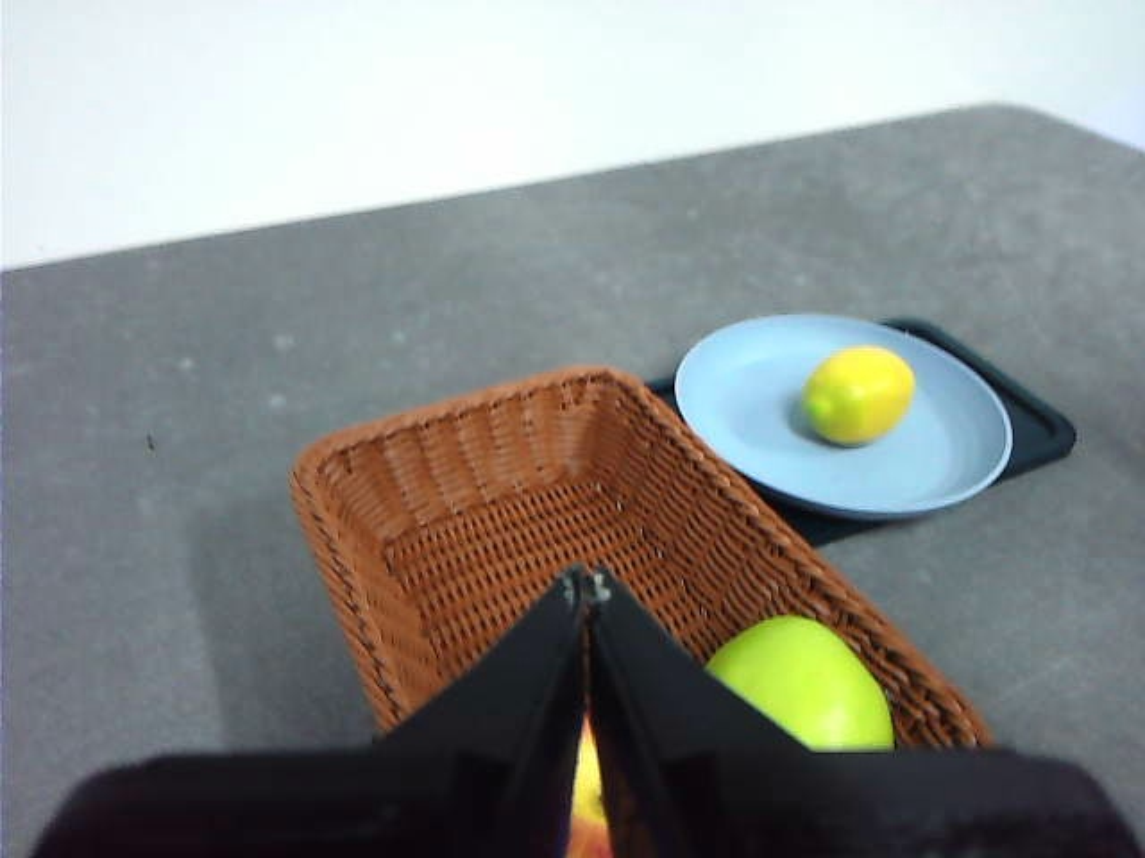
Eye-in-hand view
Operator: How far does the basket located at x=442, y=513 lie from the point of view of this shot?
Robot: approximately 44.3 cm
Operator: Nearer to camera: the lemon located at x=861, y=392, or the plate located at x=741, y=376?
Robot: the lemon
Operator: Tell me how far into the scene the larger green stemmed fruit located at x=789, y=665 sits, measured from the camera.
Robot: approximately 29.3 cm
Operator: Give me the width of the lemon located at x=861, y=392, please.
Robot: approximately 6.7 cm
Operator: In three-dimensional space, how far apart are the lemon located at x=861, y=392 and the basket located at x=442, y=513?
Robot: approximately 25.0 cm
